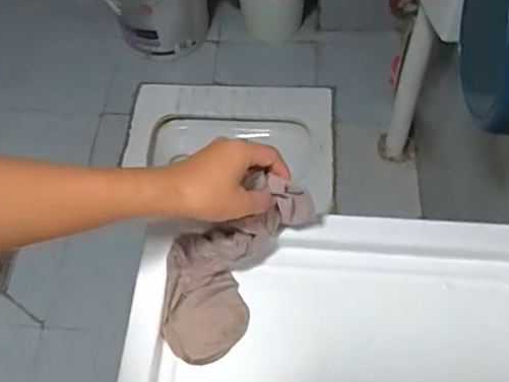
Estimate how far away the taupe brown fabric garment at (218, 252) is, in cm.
53.0
